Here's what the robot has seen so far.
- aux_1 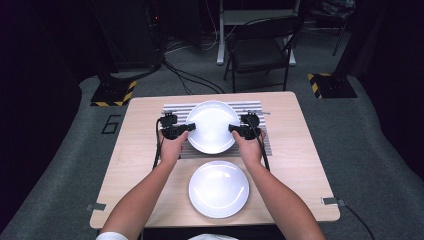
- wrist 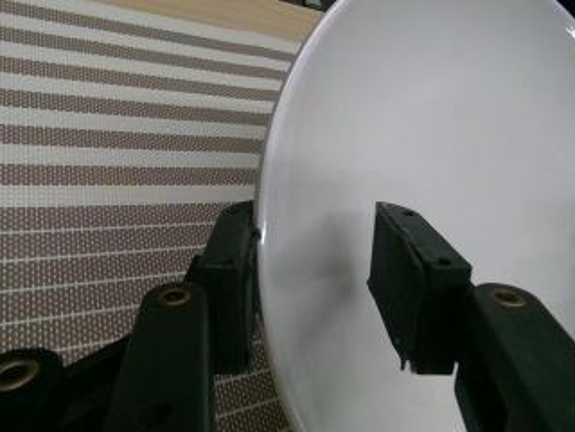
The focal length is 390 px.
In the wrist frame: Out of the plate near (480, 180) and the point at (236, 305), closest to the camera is the point at (236, 305).
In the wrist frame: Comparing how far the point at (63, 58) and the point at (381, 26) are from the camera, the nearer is the point at (381, 26).
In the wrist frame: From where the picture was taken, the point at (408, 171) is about fourteen centimetres away.
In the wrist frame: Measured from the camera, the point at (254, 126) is twenty-five centimetres away.
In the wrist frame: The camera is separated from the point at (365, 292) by ten centimetres.
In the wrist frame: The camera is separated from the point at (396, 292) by nine centimetres.
